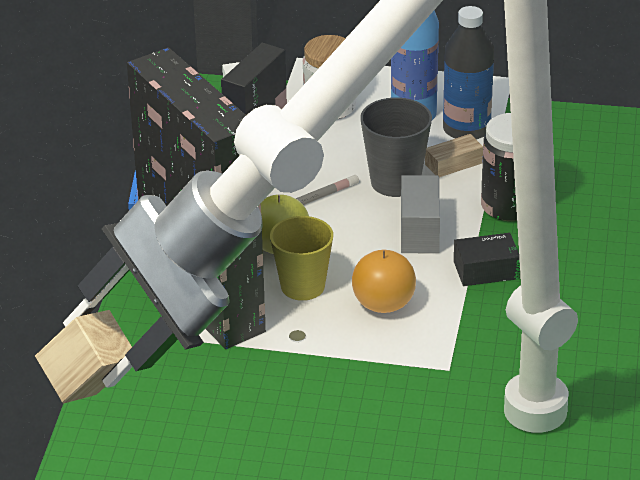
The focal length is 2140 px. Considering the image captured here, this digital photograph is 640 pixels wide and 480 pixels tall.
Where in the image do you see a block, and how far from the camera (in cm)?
(83, 355), 188.6 cm

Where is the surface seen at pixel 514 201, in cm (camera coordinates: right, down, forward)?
(23.5, -4.6, 258.6)

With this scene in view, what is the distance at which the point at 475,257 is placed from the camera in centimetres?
250.2

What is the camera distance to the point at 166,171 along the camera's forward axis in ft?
7.841

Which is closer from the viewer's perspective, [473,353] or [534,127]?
[534,127]

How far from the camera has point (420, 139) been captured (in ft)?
8.530

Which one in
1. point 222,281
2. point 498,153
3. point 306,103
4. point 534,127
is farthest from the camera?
point 498,153

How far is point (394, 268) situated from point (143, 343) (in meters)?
0.626

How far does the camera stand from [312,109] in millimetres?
1767

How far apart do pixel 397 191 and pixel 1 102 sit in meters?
1.750

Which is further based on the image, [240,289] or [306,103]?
[240,289]

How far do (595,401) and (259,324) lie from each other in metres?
0.390

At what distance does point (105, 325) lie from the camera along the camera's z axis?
6.260ft

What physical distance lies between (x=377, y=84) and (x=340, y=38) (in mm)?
111

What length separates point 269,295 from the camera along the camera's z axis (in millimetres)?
2507

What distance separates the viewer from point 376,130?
2.663 m

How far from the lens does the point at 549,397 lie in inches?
90.74

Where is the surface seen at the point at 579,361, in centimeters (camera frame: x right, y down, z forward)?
(29.2, 13.7, 240.7)
